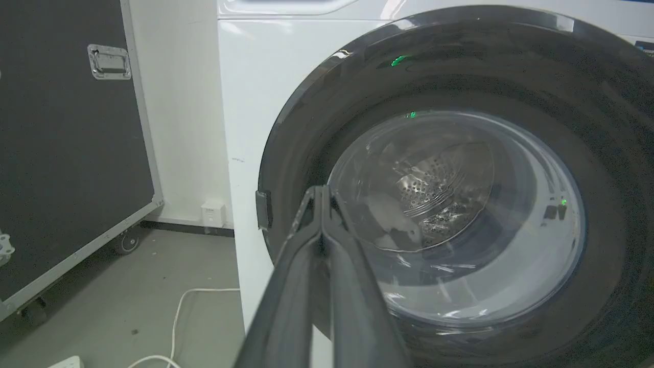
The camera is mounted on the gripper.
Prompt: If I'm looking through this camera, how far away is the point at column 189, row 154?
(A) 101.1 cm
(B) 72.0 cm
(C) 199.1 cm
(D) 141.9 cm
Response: (A)

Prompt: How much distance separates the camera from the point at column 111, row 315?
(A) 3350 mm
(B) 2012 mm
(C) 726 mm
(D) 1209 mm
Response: (C)

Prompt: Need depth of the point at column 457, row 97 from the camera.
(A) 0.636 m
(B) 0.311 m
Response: (B)

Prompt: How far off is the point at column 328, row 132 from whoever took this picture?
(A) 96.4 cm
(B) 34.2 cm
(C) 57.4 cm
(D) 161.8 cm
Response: (B)

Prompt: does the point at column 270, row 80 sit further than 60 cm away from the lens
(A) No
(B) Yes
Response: (A)

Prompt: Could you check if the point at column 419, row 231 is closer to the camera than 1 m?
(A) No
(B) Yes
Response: (B)

